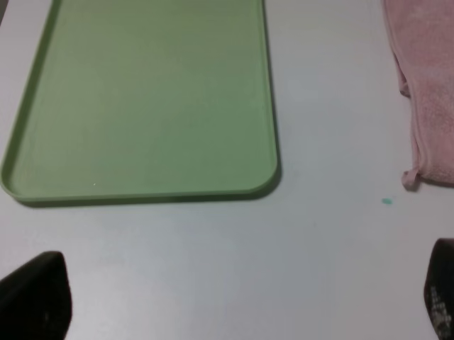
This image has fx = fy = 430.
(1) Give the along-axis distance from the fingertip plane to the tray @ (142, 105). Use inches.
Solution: 13.2 inches
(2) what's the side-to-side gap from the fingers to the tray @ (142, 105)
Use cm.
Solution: Left 9.2 centimeters
